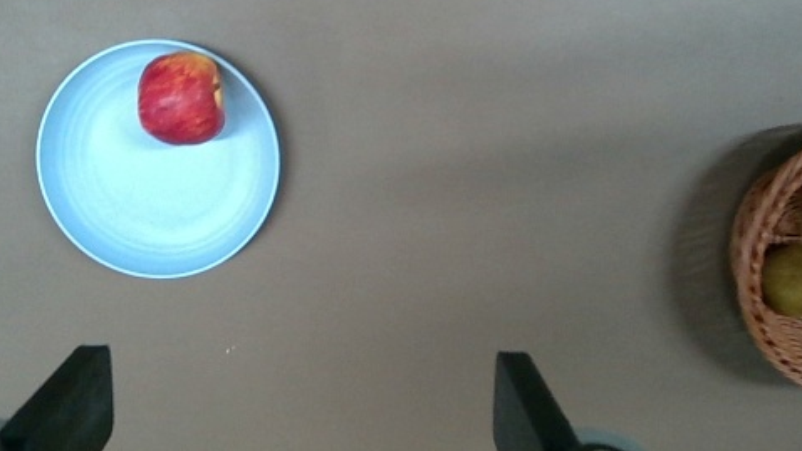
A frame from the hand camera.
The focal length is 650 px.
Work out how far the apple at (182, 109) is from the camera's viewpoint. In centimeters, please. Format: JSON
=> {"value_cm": 50.0}
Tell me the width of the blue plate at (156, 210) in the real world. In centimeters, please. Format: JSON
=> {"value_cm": 19.9}
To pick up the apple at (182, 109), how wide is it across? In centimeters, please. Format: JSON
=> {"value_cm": 6.4}
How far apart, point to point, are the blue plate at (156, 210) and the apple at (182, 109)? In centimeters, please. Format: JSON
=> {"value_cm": 10.7}
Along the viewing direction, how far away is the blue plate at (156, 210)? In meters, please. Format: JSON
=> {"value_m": 0.558}
